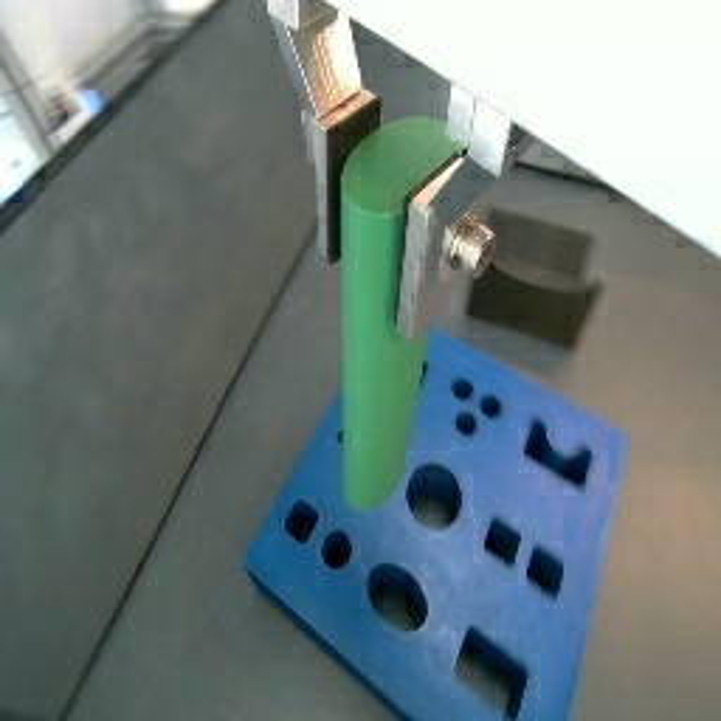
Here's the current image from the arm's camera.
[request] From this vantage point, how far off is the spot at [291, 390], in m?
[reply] I'd say 0.463 m.
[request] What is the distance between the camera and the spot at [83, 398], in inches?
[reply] Maybe 14.4 in.
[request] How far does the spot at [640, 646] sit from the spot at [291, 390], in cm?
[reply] Just about 34.3 cm.
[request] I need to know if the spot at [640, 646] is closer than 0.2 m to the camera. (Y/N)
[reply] N
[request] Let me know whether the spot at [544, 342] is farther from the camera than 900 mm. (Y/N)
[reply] N
